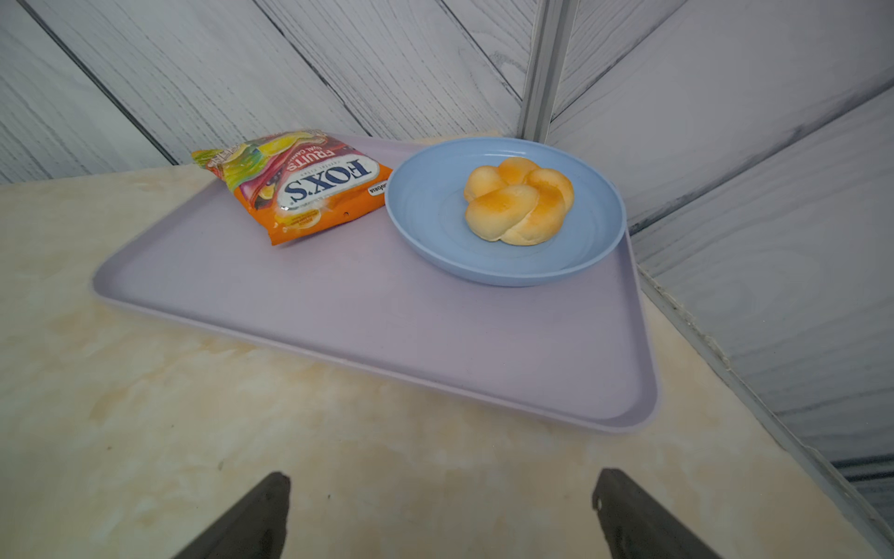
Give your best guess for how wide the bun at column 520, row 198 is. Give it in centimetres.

Around 8.4 centimetres, I'd say.

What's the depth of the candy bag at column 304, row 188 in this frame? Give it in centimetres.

It's roughly 24.1 centimetres from the lens.

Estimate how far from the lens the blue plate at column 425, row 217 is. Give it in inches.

It's 10.0 inches away.

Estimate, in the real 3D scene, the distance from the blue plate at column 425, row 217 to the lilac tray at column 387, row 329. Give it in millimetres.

roughly 100 millimetres

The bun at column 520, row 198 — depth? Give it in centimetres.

22.6 centimetres from the camera.

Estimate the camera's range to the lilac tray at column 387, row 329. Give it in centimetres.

Approximately 19.6 centimetres.

